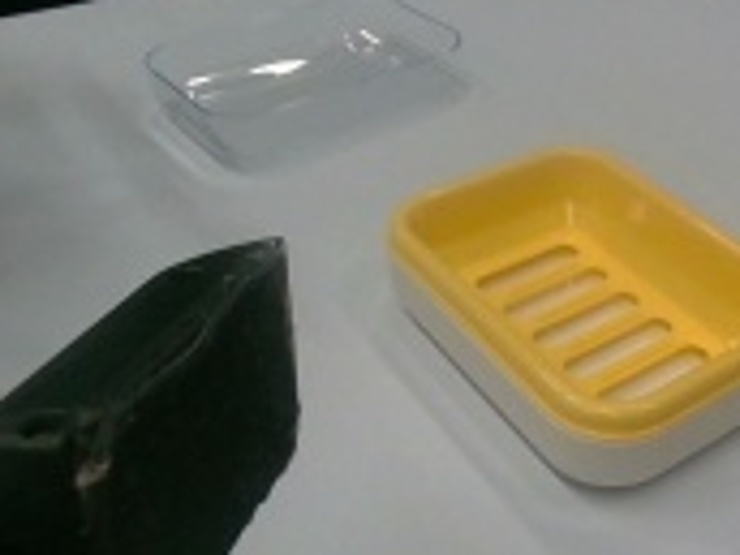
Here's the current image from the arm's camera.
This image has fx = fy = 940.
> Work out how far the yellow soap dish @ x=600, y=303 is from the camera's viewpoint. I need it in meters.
The camera is 0.316 m from the yellow soap dish @ x=600, y=303.
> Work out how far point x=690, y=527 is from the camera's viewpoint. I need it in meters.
The camera is 0.252 m from point x=690, y=527.
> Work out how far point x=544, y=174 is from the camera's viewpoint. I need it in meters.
The camera is 0.346 m from point x=544, y=174.
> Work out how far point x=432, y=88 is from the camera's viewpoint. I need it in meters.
The camera is 0.478 m from point x=432, y=88.
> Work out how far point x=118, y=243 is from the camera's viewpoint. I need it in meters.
The camera is 0.393 m from point x=118, y=243.
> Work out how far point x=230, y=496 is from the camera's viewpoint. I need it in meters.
The camera is 0.080 m from point x=230, y=496.
